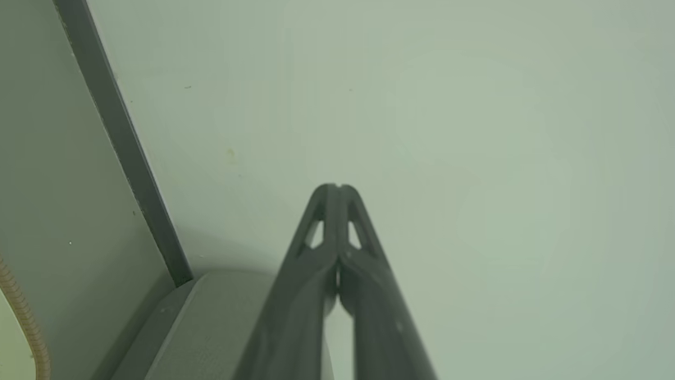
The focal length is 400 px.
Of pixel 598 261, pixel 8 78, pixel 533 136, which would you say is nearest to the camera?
pixel 8 78

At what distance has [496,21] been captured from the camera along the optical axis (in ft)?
1.786

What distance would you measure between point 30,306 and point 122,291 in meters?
0.192

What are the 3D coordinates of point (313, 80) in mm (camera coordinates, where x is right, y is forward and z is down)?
(-35, 613, -167)

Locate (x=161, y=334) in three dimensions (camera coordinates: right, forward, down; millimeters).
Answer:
(-326, 742, 271)

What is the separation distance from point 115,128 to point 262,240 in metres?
0.331

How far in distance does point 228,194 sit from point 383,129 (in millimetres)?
308

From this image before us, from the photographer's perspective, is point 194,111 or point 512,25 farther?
point 194,111

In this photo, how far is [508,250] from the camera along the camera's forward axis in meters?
0.729

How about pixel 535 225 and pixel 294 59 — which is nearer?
pixel 294 59

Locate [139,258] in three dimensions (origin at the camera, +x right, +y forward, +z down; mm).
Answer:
(-385, 774, 135)

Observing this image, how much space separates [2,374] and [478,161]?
0.669 metres

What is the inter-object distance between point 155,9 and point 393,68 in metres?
0.363

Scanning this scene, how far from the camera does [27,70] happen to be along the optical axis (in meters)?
0.542

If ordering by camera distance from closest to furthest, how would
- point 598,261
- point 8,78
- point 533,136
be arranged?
point 8,78 → point 533,136 → point 598,261

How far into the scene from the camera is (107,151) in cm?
69.7

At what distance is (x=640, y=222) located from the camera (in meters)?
0.661

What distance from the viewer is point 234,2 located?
1.856ft

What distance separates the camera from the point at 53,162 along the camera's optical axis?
1.920 feet

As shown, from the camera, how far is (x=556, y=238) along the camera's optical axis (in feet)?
2.301

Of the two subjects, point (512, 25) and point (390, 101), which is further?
point (390, 101)

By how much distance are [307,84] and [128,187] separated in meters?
0.406

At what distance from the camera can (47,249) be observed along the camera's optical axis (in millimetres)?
569
